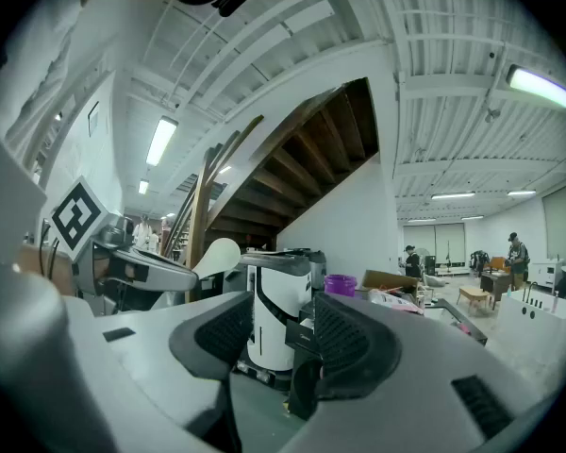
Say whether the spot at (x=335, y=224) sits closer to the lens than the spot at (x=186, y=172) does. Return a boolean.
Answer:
true
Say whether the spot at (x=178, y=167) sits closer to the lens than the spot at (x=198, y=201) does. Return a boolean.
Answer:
false
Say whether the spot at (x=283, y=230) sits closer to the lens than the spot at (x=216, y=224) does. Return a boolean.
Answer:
false
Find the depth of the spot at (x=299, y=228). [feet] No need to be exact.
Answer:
8 feet
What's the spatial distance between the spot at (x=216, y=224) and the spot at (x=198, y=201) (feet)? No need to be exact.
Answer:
1 foot
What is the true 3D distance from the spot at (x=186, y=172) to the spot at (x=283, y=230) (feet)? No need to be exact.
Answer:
7 feet
